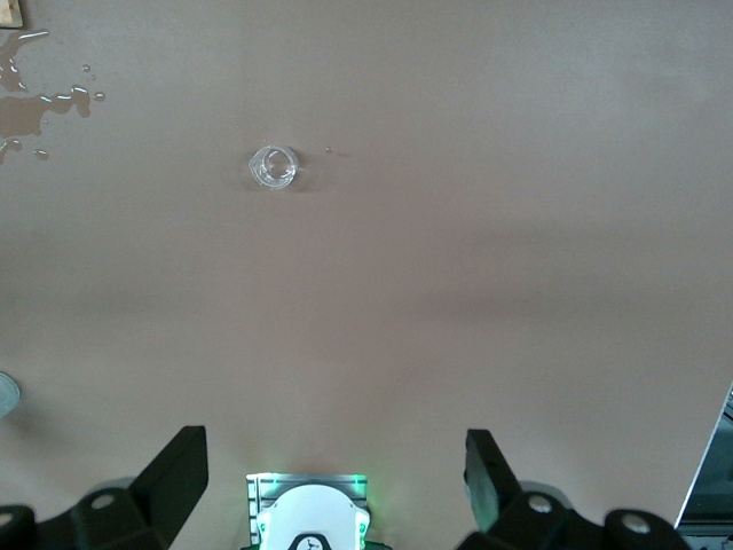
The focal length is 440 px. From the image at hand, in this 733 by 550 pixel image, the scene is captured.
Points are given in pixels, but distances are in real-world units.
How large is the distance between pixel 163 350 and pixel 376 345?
1.012ft

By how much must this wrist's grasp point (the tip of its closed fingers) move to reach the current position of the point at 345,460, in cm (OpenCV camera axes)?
(-2.8, 23.8, 55.7)

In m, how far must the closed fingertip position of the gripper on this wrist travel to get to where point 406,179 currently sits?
0.452

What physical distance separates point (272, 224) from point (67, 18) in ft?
1.042

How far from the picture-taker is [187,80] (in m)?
0.520

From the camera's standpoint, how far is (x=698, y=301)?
2.144 feet

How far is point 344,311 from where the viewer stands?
63.1 cm

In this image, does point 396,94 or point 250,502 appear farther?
point 250,502

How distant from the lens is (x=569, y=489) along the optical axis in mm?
768

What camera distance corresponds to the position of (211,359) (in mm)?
647

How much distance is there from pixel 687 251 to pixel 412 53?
0.474 m

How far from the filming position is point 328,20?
50.5 cm

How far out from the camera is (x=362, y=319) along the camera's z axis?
0.636 metres

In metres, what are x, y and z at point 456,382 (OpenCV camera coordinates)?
(0.134, 0.161, 0.680)

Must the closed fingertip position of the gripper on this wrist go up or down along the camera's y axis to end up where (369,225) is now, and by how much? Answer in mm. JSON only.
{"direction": "up", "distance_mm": 129}

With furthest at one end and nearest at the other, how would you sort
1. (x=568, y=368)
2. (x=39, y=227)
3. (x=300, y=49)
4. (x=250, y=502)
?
(x=250, y=502) → (x=568, y=368) → (x=39, y=227) → (x=300, y=49)

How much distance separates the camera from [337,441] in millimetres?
708

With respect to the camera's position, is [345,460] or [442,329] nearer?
[442,329]

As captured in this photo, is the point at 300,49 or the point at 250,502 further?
the point at 250,502

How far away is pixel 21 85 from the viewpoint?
51.3 cm

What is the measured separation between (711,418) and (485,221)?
1.751ft

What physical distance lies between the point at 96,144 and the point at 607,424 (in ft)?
2.793

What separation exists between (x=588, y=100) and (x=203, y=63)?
469 millimetres

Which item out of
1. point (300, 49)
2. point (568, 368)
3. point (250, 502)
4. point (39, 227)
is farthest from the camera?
point (250, 502)

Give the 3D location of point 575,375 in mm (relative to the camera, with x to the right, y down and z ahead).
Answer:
(322, 153, 687)

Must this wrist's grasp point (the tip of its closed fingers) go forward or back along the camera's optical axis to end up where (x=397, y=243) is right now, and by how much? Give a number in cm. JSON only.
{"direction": "forward", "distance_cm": 43.7}

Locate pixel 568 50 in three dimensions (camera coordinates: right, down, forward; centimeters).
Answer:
(24.0, -27.2, 52.9)
